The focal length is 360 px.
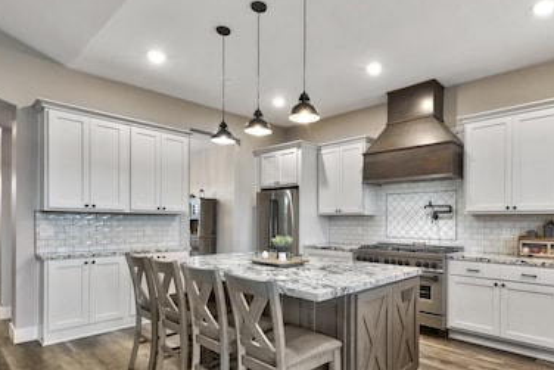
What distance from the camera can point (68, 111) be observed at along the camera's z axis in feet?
13.8

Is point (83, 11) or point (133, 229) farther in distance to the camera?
point (133, 229)

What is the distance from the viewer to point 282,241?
9.64 feet

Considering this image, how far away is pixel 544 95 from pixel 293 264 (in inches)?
123

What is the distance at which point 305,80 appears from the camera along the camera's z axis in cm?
437

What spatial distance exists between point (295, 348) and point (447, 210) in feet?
9.98

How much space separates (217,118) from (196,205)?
1854 mm

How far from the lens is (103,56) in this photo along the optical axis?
13.6 ft

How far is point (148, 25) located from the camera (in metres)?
3.49

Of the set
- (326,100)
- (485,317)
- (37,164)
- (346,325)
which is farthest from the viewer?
(326,100)

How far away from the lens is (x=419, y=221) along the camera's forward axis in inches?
173

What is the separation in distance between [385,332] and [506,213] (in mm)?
2117

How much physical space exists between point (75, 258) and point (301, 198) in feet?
8.92

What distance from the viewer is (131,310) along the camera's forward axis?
14.3 feet

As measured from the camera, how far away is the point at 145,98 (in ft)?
16.4

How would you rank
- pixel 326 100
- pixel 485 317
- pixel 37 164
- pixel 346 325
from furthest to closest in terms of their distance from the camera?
pixel 326 100 → pixel 37 164 → pixel 485 317 → pixel 346 325

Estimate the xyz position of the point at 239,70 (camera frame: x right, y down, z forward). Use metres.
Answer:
(-0.37, -1.24, 4.25)

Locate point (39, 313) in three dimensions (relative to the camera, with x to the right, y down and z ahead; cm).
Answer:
(-247, 138, 403)

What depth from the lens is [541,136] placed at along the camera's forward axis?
126 inches

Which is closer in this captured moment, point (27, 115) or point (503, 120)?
point (503, 120)

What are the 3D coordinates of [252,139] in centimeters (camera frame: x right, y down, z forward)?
(-34, -69, 599)

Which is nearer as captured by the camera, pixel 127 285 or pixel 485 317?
pixel 485 317

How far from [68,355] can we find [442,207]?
4240mm
